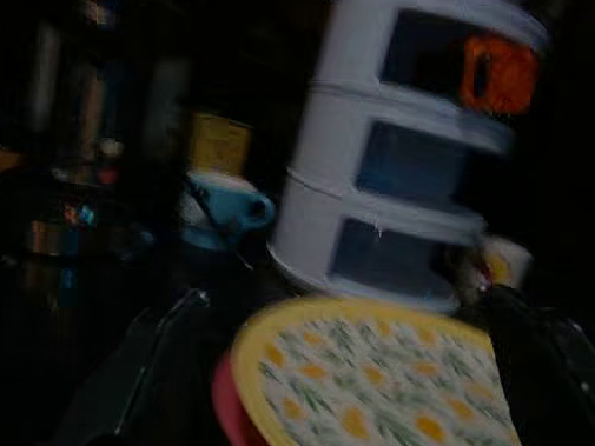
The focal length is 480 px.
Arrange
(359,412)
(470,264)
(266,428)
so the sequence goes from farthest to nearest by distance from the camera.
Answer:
(470,264) > (359,412) > (266,428)

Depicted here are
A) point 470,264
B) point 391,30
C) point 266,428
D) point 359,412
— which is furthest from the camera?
point 470,264

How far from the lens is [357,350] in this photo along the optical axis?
30.8cm

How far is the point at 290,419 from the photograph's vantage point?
0.231 m

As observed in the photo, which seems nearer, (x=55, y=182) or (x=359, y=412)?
(x=359, y=412)

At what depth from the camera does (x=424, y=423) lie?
0.850ft

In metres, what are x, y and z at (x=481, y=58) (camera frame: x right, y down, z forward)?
(0.173, -0.155, 0.442)

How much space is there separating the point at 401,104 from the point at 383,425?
0.313 metres

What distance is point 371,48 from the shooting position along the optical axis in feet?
1.529

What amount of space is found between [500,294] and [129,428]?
0.248 feet

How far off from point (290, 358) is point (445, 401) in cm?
9.5

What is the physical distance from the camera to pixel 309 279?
505 mm

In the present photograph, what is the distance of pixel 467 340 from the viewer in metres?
0.335

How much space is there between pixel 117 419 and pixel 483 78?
45.6 cm

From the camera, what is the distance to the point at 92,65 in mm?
489

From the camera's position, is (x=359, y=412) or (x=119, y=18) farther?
(x=119, y=18)

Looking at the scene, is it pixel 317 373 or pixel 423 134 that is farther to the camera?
pixel 423 134

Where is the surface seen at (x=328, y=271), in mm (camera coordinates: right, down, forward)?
(33, 50, 509)

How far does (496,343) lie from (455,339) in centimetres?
25.1

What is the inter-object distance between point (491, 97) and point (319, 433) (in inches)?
13.87

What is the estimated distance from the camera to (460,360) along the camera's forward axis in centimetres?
32.1

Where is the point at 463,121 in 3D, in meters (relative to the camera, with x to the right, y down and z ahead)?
(0.161, -0.099, 0.459)

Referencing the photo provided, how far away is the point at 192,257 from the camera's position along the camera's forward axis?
1.686ft
